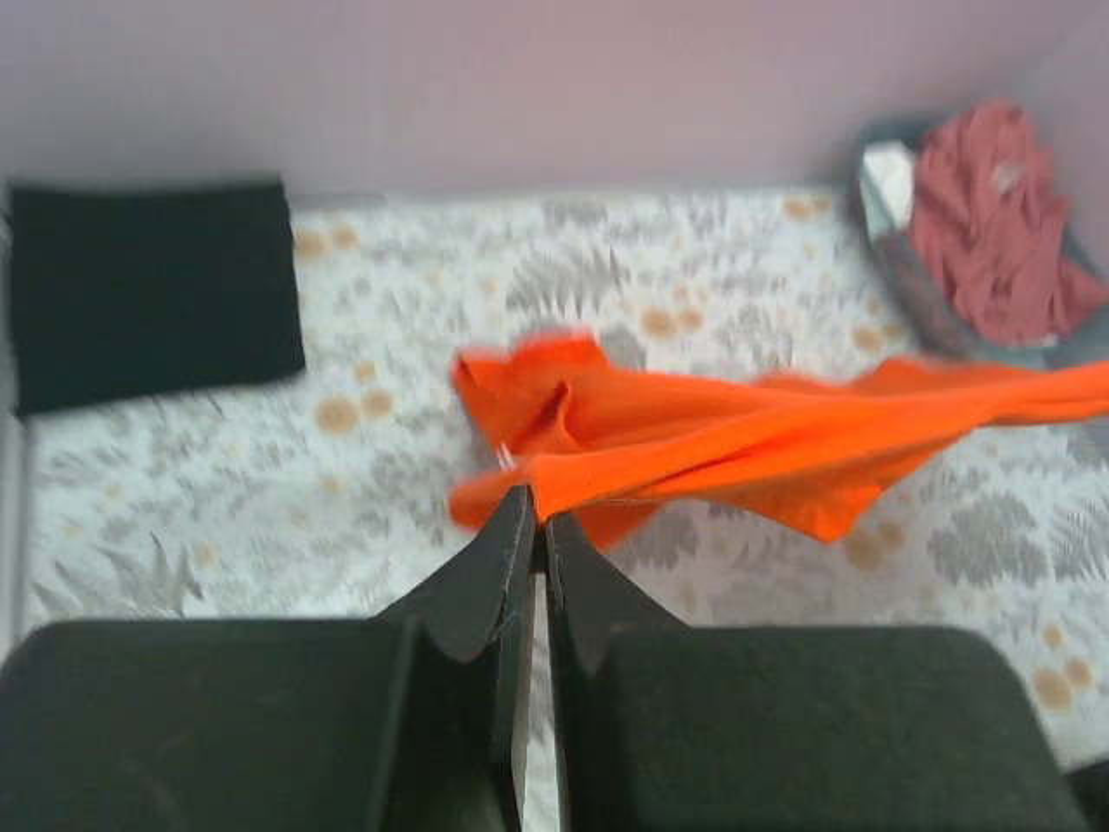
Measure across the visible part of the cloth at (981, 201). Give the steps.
Real span ≈ 29.0 cm
Endpoints: (947, 123), (1043, 340)
Span in the image = √((1043 - 947)² + (340 - 123)²) = 237 px
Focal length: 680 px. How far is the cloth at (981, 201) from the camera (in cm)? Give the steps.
Distance = focal length × real span / span in the image = 680 × 29.0 / 237 = 83.2 cm
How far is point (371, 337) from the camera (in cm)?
68.1
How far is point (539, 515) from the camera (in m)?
0.125
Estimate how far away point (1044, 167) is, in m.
0.828
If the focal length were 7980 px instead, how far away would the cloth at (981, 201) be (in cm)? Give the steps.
Distance = focal length × real span / span in the image = 7980 × 29.0 / 237 = 976.5 cm
